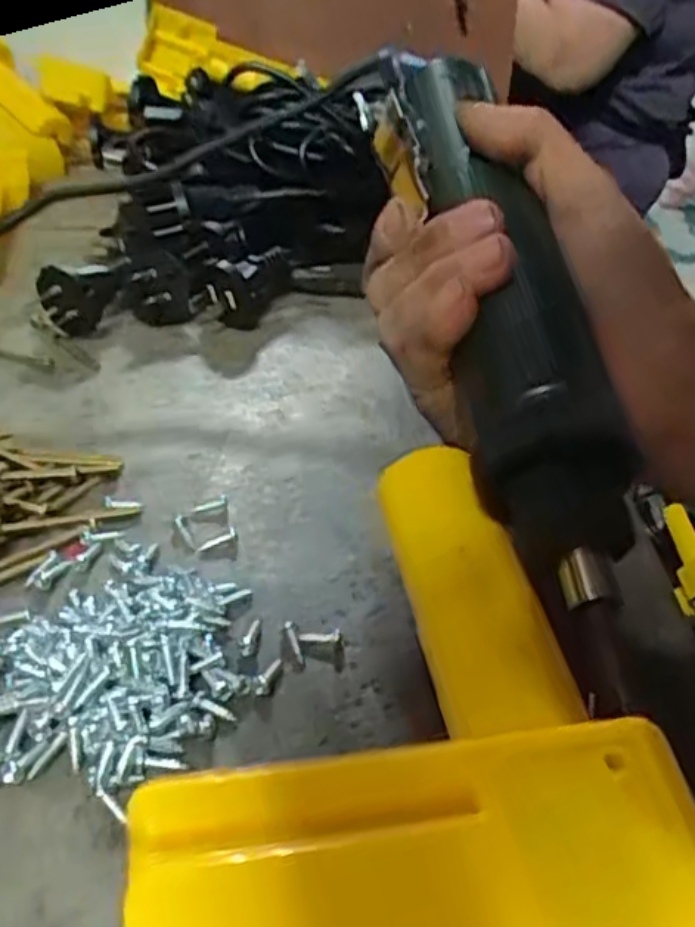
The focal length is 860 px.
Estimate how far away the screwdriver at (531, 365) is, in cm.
27.1
